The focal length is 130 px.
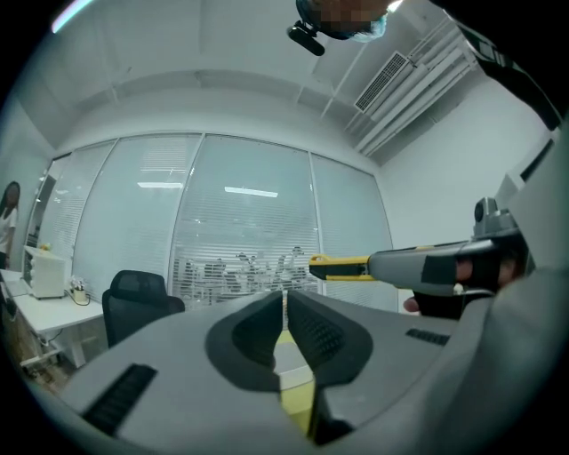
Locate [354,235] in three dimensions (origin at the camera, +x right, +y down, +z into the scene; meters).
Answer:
(0.667, 0.085, 1.214)

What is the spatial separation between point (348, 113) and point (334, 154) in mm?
1215

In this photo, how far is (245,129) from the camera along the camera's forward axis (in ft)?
3.92

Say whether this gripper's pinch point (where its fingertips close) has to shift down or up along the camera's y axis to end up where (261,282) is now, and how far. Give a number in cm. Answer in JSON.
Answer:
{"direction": "down", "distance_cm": 32.0}

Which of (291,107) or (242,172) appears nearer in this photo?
(242,172)

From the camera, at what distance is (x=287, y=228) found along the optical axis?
3.330 feet

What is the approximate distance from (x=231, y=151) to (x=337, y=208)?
1117 millimetres

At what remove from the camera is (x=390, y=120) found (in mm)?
1248

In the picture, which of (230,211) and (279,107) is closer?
(230,211)

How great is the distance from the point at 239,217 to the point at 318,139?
141.1 centimetres

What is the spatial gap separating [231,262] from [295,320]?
0.83 m

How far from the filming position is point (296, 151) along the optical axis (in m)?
1.31

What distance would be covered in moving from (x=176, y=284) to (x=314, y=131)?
6.999 feet

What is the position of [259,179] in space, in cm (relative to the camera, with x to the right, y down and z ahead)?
(-21.7, -38.5, 106.5)

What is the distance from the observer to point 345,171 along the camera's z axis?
58.25 inches

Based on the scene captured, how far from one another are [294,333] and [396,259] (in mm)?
98

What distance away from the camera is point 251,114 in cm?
129.5

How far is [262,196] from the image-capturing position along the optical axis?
3.376 feet

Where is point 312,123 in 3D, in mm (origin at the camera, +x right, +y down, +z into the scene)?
(382, -1448, 1604)

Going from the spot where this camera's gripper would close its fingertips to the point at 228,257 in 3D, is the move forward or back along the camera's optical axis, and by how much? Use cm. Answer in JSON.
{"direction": "forward", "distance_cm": 71.5}

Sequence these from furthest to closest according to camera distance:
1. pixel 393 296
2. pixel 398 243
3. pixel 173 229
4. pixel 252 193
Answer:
1. pixel 398 243
2. pixel 393 296
3. pixel 252 193
4. pixel 173 229

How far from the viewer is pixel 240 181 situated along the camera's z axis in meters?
1.01

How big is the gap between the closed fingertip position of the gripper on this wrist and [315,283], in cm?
95.1

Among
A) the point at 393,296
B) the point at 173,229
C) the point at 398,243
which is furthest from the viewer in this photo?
the point at 398,243

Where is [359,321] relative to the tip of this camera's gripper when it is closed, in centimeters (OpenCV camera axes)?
(2.9, -0.5, -5.6)

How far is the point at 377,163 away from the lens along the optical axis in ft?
6.16

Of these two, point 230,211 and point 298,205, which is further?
point 298,205
